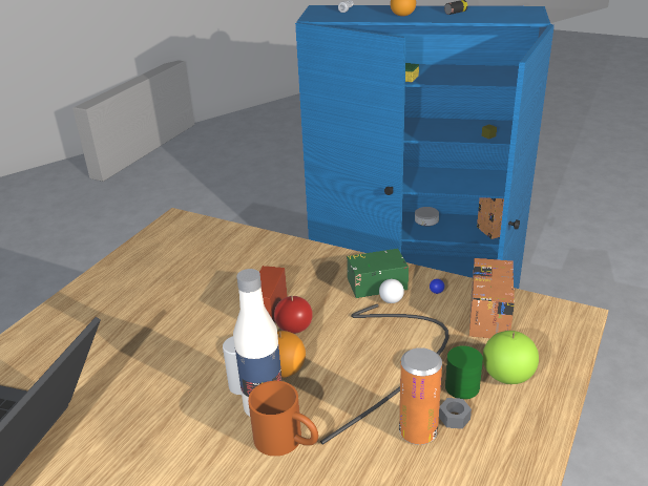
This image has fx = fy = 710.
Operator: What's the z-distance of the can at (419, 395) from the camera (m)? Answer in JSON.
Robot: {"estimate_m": 0.907}
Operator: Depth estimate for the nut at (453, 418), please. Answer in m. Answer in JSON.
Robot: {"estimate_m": 0.972}
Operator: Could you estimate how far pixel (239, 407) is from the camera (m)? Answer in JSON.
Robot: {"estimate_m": 1.034}
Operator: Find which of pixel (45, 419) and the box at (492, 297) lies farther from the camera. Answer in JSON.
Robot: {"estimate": "box at (492, 297)"}
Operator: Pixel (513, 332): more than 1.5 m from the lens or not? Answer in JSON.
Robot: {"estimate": false}
